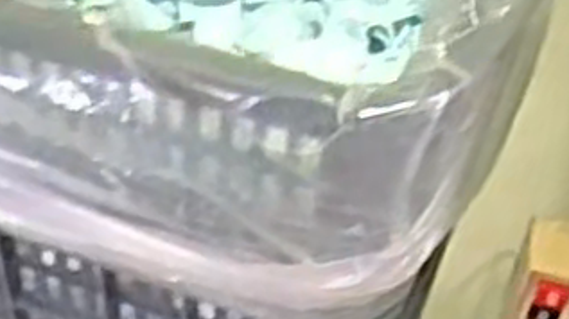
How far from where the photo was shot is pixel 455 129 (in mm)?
632

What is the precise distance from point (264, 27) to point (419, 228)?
0.728 ft

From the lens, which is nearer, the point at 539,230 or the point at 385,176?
the point at 385,176

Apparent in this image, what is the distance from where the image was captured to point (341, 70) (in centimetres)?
75.6

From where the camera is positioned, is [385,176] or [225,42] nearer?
[385,176]

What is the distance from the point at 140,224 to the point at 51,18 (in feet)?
0.50

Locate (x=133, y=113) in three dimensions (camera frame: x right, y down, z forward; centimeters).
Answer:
(-8.3, -2.5, 63.4)

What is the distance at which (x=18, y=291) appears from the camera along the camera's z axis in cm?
84.3

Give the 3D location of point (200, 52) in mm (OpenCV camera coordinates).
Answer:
(-43, -54, 584)

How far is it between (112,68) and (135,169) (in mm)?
95

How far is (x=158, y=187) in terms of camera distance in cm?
66.9

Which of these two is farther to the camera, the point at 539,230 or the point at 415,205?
the point at 539,230

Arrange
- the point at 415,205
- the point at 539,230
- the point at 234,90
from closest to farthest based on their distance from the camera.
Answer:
the point at 234,90, the point at 415,205, the point at 539,230

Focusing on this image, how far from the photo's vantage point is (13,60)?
2.145 ft

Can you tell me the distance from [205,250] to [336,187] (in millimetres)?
118

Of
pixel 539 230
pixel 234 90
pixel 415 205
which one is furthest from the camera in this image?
pixel 539 230

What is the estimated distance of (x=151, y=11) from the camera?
2.691 ft

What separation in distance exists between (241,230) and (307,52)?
16.1cm

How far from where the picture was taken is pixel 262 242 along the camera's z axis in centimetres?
66.7

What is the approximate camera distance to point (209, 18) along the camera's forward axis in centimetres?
83.9

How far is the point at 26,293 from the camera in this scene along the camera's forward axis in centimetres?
84.7

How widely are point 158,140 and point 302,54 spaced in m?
0.17

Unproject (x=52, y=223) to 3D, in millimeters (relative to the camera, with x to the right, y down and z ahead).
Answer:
(-142, 39, 713)
